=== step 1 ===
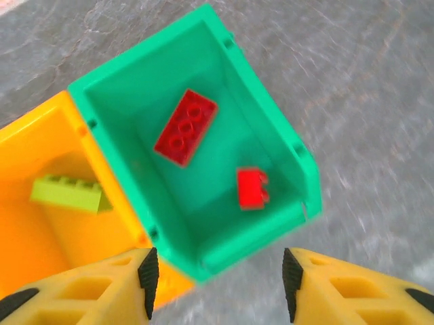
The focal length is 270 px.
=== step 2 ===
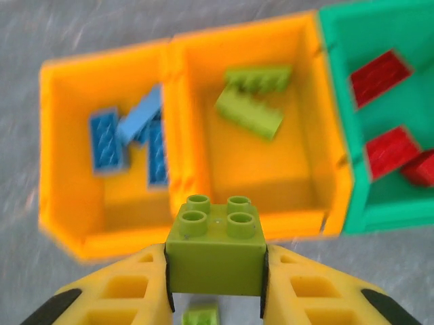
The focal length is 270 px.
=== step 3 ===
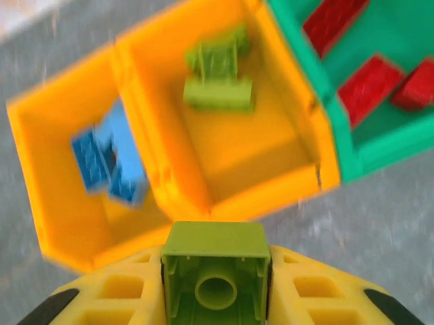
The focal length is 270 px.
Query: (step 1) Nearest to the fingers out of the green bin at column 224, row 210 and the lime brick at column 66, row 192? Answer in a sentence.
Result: The closer one is the green bin.
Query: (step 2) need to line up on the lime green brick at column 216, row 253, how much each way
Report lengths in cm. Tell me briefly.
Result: 0.2 cm to the left and 1.0 cm up.
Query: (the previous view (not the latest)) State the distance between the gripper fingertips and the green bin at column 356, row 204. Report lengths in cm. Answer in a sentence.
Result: The gap is 14.5 cm.
